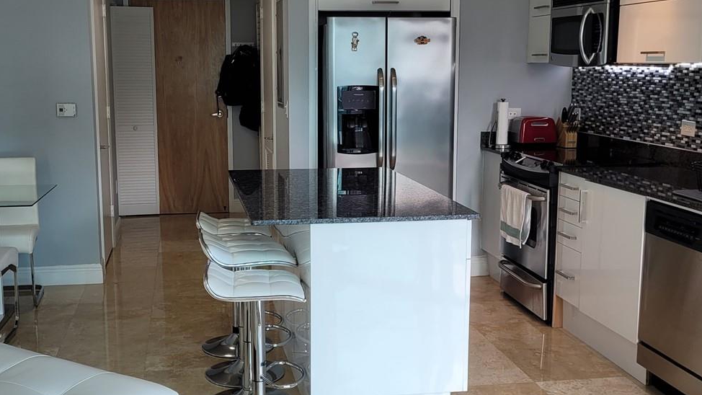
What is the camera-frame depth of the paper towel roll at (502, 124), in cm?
563.3
